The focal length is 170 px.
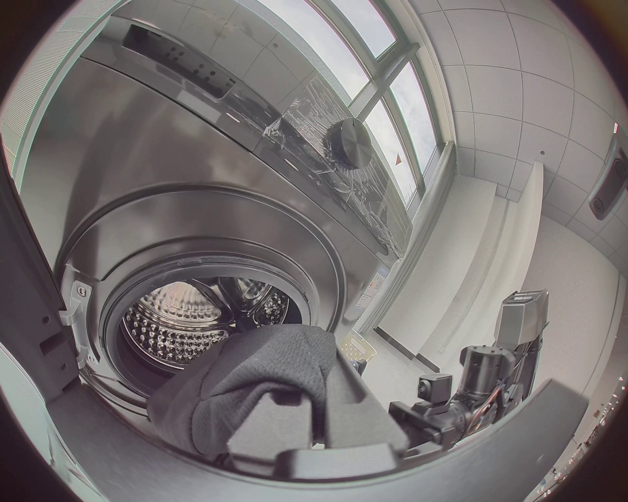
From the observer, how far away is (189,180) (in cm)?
11.0

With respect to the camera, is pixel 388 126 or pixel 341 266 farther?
pixel 388 126

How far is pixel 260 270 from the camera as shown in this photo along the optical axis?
18.4cm

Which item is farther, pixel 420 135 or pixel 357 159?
pixel 420 135

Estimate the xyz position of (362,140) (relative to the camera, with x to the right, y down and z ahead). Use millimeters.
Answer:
(56, -128, 171)

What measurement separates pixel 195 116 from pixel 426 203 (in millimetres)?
2205

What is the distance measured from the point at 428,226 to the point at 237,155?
2.346m

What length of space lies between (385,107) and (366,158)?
4.745ft

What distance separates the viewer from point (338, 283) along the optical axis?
277mm

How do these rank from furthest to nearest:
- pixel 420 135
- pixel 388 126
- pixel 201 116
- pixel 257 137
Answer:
pixel 420 135
pixel 388 126
pixel 257 137
pixel 201 116

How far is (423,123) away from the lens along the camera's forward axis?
55.70 inches

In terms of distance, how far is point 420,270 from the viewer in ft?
6.722

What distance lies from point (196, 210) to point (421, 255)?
8.286ft

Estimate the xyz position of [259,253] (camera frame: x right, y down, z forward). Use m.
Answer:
(-0.060, 0.003, 0.183)

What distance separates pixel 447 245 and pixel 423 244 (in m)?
0.357

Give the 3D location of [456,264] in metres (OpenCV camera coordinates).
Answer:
(1.817, 0.184, 1.765)

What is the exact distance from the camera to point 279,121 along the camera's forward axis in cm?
12.1

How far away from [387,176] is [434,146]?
8.160 ft

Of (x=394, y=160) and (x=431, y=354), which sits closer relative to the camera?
(x=394, y=160)

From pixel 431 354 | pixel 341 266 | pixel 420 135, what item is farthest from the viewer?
pixel 431 354

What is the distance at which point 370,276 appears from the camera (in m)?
0.327

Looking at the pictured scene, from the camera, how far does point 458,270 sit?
1.734m

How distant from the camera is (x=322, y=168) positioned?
0.165m
